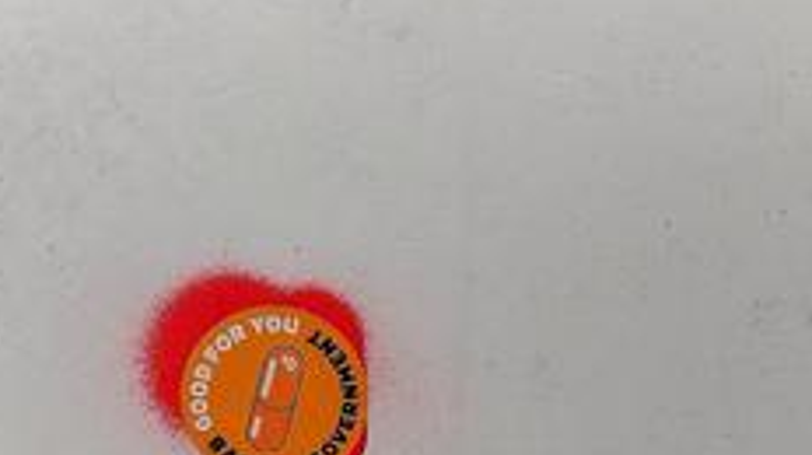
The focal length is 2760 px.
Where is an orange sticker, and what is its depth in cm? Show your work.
Pixel: (274, 397)
Endpoints: (183, 369), (362, 425)
Size in pixels = sqrt((362 - 183)^2 + (425 - 369)^2) = 188 px
Real size ≈ 5.1 cm
Depth = focal length * real size / size in pixels = 2760 * 5.1 / 188 = 74.9 cm
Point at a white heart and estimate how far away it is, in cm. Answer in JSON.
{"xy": [533, 250], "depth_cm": 74.8}
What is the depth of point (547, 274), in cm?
75.1
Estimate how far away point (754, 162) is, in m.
0.749
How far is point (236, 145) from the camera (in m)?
0.741
